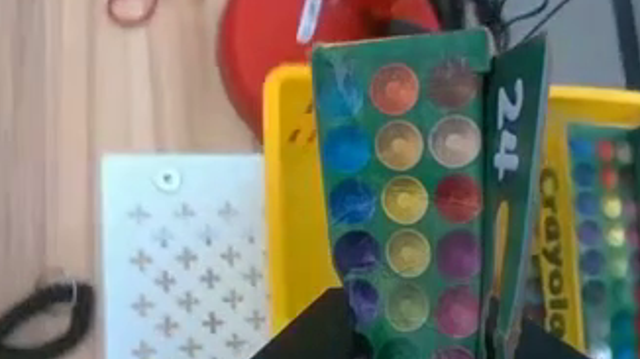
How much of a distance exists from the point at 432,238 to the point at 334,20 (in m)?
0.324

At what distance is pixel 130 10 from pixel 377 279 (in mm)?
341

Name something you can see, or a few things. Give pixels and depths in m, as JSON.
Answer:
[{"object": "crayon box", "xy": [423, 261], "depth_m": 0.090}]

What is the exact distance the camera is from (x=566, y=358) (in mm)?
76

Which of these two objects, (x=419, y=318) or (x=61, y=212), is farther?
(x=61, y=212)

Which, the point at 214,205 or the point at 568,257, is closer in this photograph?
the point at 568,257

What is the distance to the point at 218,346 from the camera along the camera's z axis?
22.9cm

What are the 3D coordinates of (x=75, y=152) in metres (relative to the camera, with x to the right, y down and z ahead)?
(-0.135, -0.015, 0.363)

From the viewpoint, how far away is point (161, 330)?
225 mm

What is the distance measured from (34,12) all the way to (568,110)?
0.299 metres

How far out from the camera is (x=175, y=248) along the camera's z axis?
23.3cm

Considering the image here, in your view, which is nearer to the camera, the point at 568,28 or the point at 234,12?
the point at 234,12

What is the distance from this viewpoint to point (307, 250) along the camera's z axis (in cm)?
20.1

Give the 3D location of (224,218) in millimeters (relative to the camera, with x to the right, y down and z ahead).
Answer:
(-35, 15, 240)

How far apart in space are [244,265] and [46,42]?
0.215 metres

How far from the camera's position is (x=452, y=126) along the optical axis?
0.300 ft

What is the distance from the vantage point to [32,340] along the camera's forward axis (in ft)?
1.097

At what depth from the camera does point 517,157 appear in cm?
8.3
